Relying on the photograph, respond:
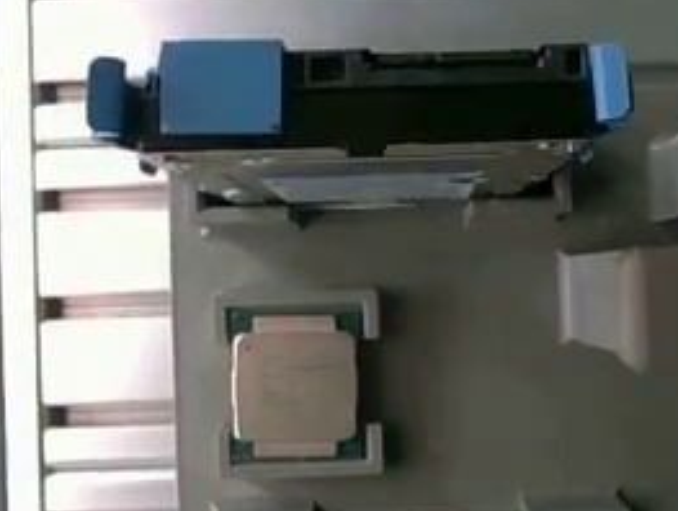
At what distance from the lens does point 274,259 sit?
373 millimetres

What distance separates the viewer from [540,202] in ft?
1.087

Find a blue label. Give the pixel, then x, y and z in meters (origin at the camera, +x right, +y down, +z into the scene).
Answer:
[222,89], at (-0.025, -0.036, 0.222)

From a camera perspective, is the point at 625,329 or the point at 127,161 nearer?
the point at 625,329

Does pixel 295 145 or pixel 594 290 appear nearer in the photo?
pixel 295 145

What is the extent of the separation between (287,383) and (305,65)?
0.520 ft

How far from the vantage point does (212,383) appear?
1.229 ft

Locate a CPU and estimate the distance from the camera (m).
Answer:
(302,383), 0.357 m

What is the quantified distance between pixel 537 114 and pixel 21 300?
9.28 inches

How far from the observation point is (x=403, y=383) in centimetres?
36.9

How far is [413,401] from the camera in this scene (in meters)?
0.368

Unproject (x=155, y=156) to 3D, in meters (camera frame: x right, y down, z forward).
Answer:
(-0.040, -0.022, 0.229)

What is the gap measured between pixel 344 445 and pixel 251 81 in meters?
0.174

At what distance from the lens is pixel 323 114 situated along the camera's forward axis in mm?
224

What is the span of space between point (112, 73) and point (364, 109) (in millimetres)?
54

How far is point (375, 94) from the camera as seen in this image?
22.3cm

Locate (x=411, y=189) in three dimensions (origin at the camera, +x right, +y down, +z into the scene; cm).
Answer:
(2.2, -1.9, 30.0)

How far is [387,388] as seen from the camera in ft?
1.211

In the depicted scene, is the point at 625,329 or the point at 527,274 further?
the point at 527,274
